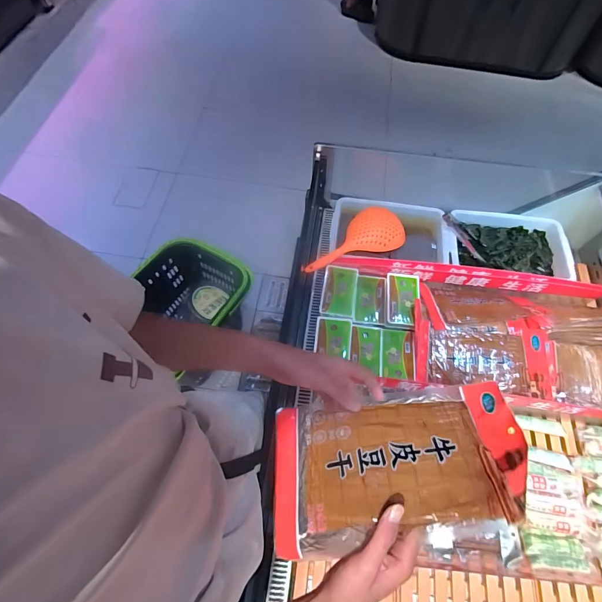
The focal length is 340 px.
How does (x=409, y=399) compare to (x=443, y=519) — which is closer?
(x=443, y=519)

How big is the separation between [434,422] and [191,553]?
11.62 inches

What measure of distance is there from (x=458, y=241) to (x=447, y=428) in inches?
28.74

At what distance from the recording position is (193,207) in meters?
2.182

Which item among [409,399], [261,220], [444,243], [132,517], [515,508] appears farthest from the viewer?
[261,220]

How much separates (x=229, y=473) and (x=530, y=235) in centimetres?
106.8

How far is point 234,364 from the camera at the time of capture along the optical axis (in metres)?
0.460

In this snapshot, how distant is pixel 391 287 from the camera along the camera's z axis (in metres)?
0.908

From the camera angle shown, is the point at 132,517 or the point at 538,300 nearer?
the point at 132,517

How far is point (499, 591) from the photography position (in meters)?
0.674

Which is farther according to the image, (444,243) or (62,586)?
(444,243)

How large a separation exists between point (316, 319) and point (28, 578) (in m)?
0.737

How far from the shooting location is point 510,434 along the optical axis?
356mm

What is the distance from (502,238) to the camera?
100.7 centimetres

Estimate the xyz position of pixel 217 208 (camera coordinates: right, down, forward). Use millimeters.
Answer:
(-502, -566, 2177)

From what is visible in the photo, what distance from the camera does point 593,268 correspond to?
1.009m

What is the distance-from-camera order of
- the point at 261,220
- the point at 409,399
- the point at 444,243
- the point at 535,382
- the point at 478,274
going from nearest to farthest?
the point at 409,399, the point at 535,382, the point at 478,274, the point at 444,243, the point at 261,220

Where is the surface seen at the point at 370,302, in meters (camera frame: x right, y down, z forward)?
(0.195, 0.004, 0.937)

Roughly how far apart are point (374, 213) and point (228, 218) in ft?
4.565

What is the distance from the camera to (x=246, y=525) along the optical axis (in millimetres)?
468

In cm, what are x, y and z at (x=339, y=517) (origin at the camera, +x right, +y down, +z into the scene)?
(4.4, 24.4, 37.3)

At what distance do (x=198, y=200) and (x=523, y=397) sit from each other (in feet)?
6.575

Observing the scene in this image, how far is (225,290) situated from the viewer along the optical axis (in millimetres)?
1441
